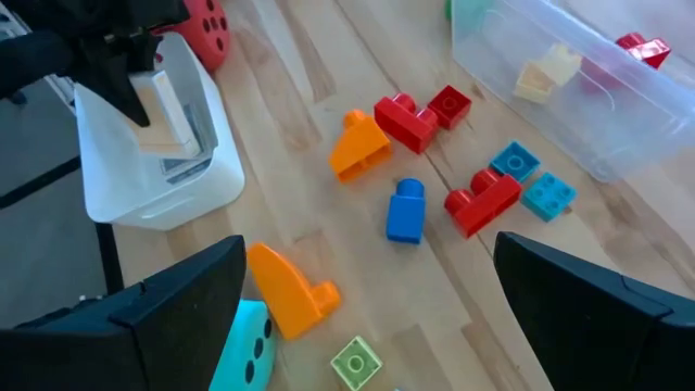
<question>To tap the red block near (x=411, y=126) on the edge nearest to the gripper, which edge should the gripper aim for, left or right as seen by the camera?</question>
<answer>Left</answer>
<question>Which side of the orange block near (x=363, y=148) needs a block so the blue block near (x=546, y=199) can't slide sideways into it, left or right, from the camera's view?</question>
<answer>Right</answer>
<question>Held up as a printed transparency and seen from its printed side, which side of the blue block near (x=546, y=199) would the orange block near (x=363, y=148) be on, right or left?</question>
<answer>Left</answer>
